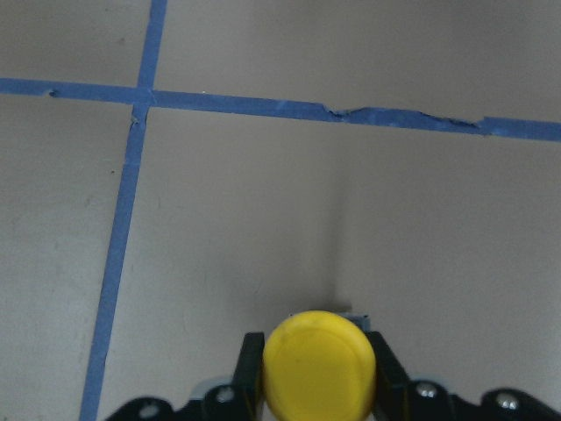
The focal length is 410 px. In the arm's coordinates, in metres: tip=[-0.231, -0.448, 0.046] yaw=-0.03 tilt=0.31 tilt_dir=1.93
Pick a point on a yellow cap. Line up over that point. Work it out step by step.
Yellow cap: pixel (318, 357)
Spot straight below the gripper: (312, 357)
Error right in the image ≈ 0.005 m
Error up in the image ≈ 0.006 m
Image right, in the arm's axes = (cos(yaw), sin(yaw)) = (cos(-0.03), sin(-0.03)) = (1.000, -0.030)
Image up, in the arm's axes = (-sin(yaw), cos(yaw)) = (0.030, 1.000)
Move = error right · image right + error up · image up = 0.005 · (1.000, -0.030) + 0.006 · (0.030, 1.000) = (0.005, 0.006) m
Target = tip + move = (-0.231, -0.448) + (0.005, 0.006) = (-0.226, -0.442) m
Length of the move = √(0.005² + 0.006²) = 0.008 m
Already lined up (within 0.02 m)? 0.008 < 0.02, so yes
